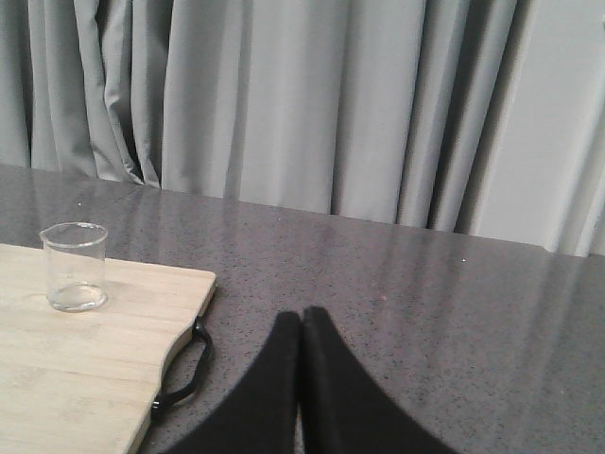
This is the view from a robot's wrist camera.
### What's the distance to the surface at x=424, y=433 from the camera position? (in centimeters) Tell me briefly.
That's 6.6 centimetres.

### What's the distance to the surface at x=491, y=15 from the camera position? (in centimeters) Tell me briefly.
That's 68.1 centimetres.

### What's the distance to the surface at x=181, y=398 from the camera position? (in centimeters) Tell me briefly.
That's 32.0 centimetres.

